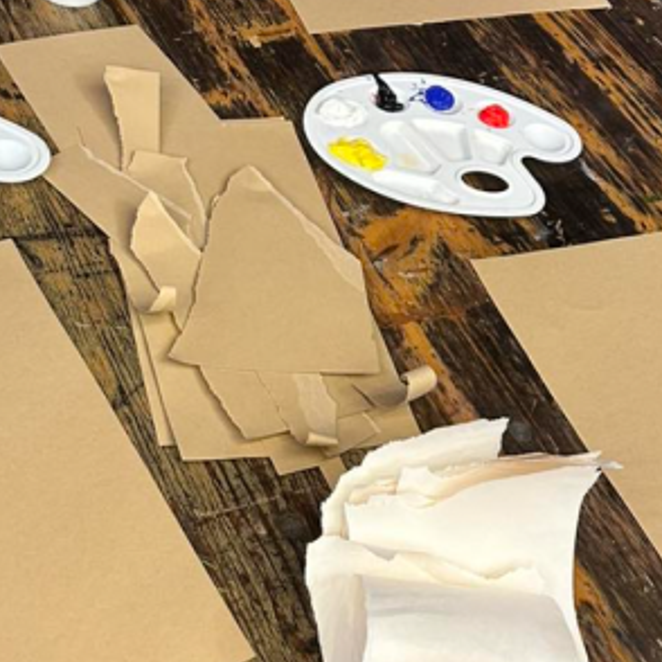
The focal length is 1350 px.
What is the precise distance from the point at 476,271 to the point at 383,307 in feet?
0.30

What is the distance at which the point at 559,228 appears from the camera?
111cm

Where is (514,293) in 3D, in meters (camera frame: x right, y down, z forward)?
(0.14, -0.03, 1.03)

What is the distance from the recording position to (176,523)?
80 cm

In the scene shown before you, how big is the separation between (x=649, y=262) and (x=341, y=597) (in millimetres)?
477

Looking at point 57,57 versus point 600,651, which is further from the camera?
point 57,57

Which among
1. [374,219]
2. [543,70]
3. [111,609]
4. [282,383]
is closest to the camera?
[111,609]

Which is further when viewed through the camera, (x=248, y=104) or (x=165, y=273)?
(x=248, y=104)

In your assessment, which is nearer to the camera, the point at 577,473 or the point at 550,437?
the point at 577,473

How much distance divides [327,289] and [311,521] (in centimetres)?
20

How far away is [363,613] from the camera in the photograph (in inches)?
28.6

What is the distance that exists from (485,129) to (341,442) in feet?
1.30

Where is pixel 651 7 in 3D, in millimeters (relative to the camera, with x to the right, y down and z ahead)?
(317, -318, 1393)

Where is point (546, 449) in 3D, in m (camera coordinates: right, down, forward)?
(0.15, 0.08, 0.92)

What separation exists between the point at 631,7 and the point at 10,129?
664 mm

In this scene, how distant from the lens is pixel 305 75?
1167 millimetres

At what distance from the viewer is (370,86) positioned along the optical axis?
3.84ft

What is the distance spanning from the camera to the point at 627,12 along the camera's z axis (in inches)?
54.0

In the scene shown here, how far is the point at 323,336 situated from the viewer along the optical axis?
93 cm

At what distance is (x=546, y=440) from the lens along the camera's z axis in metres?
0.93

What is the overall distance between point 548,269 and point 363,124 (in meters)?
0.20

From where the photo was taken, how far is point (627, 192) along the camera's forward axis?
116 cm

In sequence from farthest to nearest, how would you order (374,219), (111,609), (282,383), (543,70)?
(543,70)
(374,219)
(282,383)
(111,609)
